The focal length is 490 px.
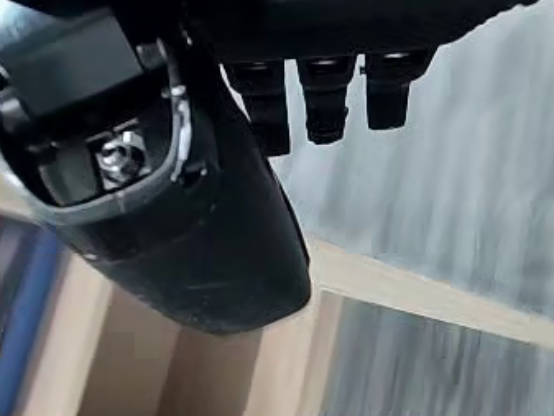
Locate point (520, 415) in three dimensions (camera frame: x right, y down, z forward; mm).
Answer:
(306, 260, 648)

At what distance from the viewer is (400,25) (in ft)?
0.220

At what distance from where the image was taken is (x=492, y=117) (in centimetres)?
78.7

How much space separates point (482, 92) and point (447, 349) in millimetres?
406

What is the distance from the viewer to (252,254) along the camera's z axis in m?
0.072

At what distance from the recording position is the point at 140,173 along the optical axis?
0.059 meters

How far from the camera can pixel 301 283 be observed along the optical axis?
0.271 feet

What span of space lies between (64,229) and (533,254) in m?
0.732

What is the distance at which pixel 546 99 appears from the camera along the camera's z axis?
73.2 centimetres

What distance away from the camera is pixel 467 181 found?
31.09 inches

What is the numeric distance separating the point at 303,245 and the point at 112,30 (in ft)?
0.147

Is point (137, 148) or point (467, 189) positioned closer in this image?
point (137, 148)

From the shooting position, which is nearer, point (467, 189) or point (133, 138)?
point (133, 138)

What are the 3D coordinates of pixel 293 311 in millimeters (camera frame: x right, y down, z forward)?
(3, 18, 87)

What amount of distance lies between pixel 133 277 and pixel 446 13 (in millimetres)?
55

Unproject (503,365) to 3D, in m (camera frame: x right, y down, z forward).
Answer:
(0.298, 0.208, 0.676)

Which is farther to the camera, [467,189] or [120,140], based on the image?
[467,189]

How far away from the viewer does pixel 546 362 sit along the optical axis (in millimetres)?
640

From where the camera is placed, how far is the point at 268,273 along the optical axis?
76mm

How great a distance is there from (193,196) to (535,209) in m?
0.741
